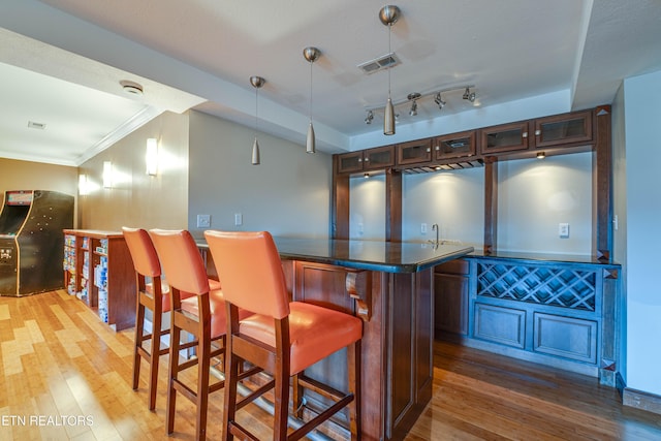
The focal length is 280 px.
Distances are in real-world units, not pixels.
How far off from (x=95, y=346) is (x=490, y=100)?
14.8 ft

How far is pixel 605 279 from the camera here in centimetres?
212

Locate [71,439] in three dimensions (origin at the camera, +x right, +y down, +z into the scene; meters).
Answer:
(-1.40, 1.18, 1.51)

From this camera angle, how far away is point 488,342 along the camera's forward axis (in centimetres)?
263

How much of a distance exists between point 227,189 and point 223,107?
2.51 feet

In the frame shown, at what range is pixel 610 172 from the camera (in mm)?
2279

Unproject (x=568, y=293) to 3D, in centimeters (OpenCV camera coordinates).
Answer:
(204, 63, 240)

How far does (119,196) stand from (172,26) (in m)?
3.05

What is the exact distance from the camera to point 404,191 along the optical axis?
381cm

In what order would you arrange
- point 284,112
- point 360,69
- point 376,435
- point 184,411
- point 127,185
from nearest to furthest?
1. point 376,435
2. point 184,411
3. point 360,69
4. point 284,112
5. point 127,185

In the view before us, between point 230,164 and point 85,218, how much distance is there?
4.65 m

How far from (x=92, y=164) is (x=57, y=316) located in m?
3.04

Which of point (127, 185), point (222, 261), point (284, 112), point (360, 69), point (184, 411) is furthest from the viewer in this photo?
point (127, 185)

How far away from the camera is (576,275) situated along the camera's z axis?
2330 millimetres

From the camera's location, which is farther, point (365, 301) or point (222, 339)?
point (222, 339)

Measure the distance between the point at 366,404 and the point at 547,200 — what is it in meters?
2.72

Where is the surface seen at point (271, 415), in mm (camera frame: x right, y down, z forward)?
(-360, 1184, 1702)

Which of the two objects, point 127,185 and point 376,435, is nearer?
point 376,435

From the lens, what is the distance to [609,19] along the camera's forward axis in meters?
1.38

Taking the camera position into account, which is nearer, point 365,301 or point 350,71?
point 365,301

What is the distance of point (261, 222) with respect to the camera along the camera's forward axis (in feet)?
10.4

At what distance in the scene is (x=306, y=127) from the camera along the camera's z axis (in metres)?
3.30

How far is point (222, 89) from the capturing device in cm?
246
